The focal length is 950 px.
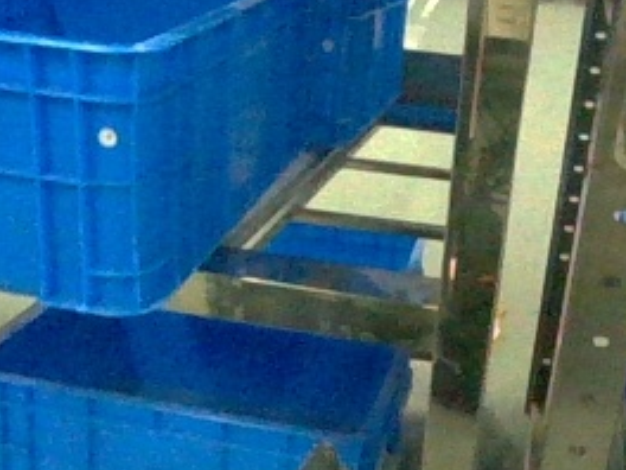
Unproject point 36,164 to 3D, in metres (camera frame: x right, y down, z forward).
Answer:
(-0.154, -0.038, 0.542)

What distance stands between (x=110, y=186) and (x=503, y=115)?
23.3 centimetres

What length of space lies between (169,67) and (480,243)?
22.3 cm

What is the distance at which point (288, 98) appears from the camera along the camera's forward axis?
80.2 centimetres

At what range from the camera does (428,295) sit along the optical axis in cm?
66.2

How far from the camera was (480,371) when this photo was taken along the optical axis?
654mm

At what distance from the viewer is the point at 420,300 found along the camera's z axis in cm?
65.4

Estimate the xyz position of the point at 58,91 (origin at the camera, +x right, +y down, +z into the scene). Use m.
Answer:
(-0.137, -0.077, 0.523)

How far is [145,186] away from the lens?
55.3cm

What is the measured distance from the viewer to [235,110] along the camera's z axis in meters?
0.67

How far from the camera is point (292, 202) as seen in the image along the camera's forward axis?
0.84m

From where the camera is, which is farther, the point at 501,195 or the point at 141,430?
the point at 141,430

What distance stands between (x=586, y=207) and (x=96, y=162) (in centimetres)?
30.7

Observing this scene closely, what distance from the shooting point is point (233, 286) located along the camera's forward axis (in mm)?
666

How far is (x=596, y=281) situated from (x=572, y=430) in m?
0.13

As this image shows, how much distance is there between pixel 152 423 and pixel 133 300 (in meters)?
0.38

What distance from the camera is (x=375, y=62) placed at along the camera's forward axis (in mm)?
1082

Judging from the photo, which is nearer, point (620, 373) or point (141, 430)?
point (620, 373)

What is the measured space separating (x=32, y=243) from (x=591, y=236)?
350 millimetres

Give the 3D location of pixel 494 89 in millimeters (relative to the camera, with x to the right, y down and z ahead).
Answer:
(107, -85, 555)
